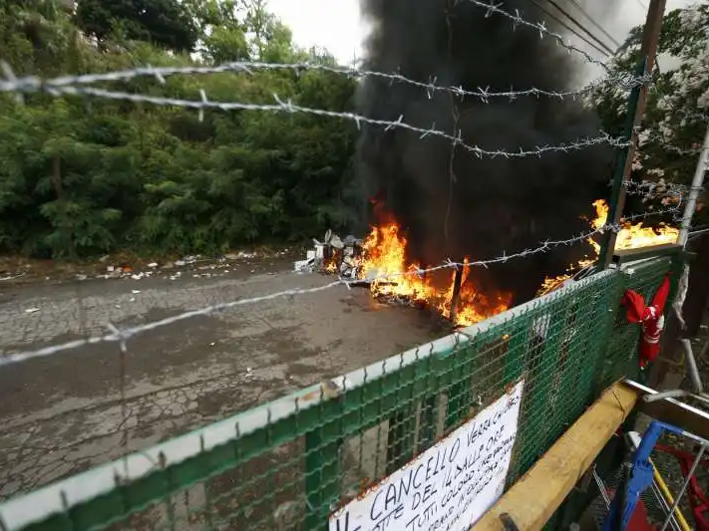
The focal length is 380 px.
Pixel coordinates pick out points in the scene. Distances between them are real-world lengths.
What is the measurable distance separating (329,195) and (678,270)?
9452 mm

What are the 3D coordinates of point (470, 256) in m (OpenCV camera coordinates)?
(2.48, -0.19, 8.30)

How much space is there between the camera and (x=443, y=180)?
873 centimetres

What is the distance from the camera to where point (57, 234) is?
8.70 metres

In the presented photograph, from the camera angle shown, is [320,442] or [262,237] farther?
[262,237]

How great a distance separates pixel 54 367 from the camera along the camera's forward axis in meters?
4.64

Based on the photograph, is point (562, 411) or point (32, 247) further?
point (32, 247)

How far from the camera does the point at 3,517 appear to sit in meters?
0.61

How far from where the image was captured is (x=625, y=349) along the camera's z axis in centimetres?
328

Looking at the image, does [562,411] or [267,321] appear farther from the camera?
[267,321]

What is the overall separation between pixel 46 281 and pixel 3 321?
2.29 meters

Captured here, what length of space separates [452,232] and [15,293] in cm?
867

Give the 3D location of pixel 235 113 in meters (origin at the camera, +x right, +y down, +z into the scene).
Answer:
(-3.63, -4.66, 11.69)

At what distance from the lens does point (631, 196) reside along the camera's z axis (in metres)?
7.23

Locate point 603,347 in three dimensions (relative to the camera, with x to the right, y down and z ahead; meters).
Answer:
(1.77, 0.58, 2.76)

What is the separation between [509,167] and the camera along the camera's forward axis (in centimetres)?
801

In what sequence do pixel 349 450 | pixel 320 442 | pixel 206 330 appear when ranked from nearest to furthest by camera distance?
1. pixel 320 442
2. pixel 349 450
3. pixel 206 330

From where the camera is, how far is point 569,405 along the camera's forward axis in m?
2.52

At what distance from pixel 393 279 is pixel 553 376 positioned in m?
6.24

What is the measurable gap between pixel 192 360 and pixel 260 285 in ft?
11.2

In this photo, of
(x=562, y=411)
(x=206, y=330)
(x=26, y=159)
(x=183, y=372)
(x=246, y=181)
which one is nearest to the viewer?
(x=562, y=411)

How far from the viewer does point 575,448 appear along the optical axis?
7.37ft

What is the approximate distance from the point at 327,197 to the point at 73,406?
9.04 m
